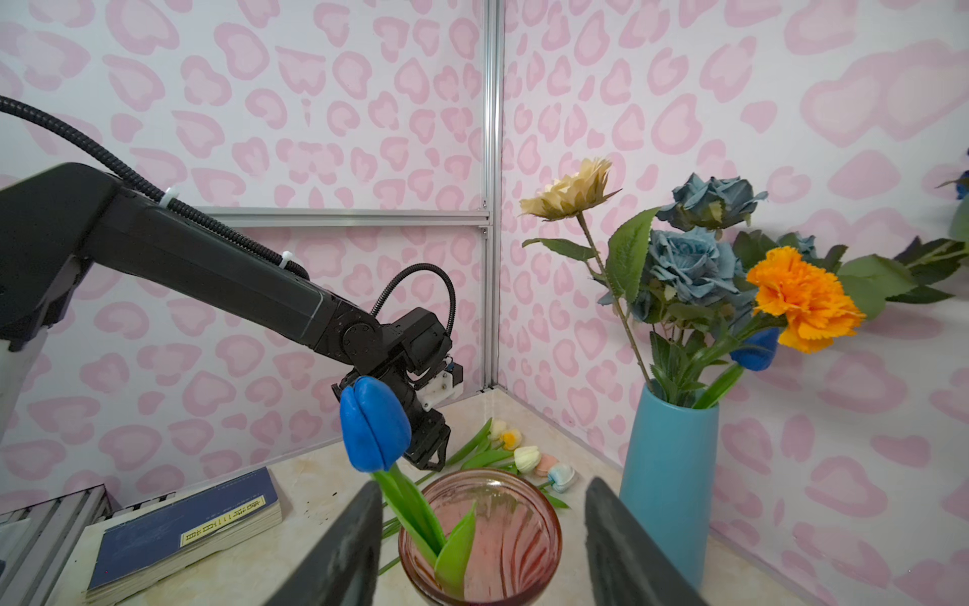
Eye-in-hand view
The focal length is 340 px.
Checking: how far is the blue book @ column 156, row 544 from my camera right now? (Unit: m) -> Roughly 0.421 m
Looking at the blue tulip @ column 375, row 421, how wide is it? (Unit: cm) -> Roughly 3.1 cm
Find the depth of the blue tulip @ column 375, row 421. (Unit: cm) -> Roughly 16.3 cm
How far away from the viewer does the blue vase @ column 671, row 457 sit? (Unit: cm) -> Roughly 34.5 cm
